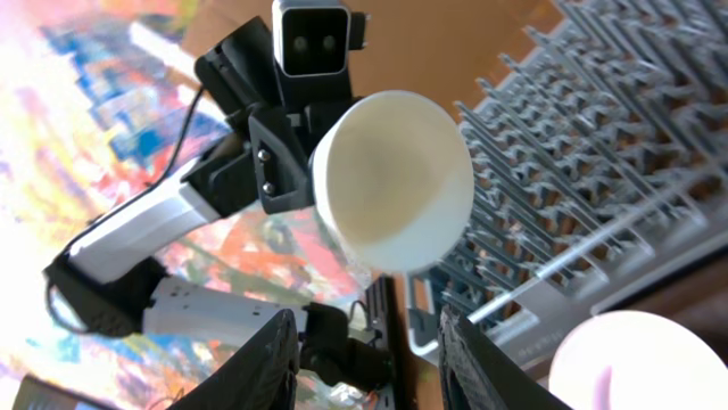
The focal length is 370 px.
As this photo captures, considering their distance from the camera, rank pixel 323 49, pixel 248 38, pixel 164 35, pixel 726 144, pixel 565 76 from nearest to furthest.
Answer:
1. pixel 323 49
2. pixel 248 38
3. pixel 726 144
4. pixel 565 76
5. pixel 164 35

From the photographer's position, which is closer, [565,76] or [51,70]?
[565,76]

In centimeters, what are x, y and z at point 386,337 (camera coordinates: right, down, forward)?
(4.0, 21.2, 58.1)

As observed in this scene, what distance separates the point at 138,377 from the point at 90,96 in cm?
96.4

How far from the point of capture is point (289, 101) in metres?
0.248

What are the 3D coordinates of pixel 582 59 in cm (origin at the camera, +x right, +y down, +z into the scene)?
(33.1, -21.3, 54.4)

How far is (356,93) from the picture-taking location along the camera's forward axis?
889 millimetres

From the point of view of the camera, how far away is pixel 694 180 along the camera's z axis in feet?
0.832

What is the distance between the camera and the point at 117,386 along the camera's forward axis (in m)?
1.314

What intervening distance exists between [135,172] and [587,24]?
106.3 centimetres

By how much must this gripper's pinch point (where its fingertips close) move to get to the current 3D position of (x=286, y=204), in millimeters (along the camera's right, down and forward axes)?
(-45, -34, 128)

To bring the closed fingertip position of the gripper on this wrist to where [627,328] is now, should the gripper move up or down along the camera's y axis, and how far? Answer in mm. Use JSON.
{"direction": "down", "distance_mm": 64}

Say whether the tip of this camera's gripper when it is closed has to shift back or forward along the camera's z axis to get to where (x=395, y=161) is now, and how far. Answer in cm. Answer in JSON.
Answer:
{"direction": "forward", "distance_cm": 8.4}

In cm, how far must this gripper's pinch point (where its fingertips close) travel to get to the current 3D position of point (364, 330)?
58.5

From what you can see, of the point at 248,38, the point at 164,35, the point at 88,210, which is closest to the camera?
the point at 248,38

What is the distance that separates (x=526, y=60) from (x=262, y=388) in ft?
2.434

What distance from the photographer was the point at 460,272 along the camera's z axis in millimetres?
498

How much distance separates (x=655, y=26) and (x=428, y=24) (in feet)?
1.484

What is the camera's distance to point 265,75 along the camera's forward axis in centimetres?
29.5

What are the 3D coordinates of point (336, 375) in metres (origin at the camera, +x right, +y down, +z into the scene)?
(-0.034, 0.237, 0.506)

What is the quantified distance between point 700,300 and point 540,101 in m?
0.371

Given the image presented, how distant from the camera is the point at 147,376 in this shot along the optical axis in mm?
1285

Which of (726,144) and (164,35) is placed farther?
(164,35)

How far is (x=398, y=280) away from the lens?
26.26 inches

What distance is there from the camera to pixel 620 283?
309 millimetres

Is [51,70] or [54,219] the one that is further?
[54,219]

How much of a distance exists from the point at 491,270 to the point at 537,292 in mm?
151
